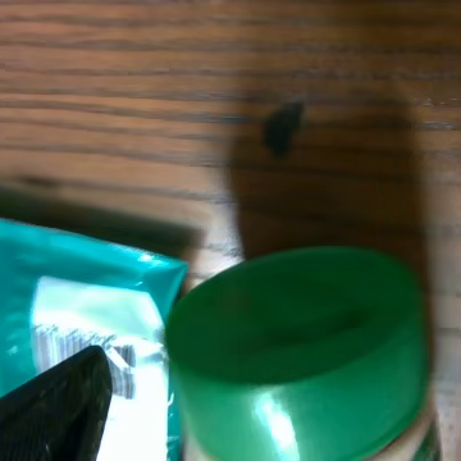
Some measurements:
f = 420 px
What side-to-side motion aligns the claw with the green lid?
right 0.3 cm
